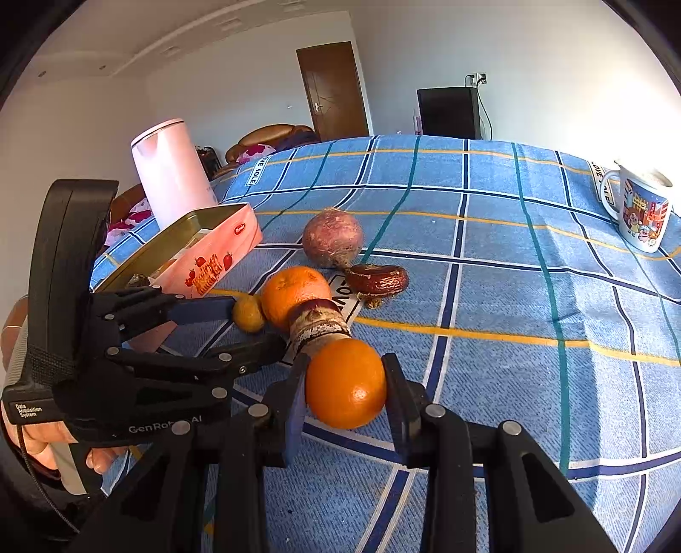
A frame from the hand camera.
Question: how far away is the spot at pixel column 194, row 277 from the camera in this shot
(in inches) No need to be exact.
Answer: 9 in

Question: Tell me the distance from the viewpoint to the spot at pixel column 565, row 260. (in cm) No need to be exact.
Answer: 17 cm

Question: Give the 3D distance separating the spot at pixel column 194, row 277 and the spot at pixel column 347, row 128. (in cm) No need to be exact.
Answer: 443 cm

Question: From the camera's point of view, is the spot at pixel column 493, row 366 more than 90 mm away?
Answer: Yes

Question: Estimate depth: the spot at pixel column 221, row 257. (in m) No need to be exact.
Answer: 0.25 m

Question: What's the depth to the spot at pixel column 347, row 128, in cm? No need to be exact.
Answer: 371 cm

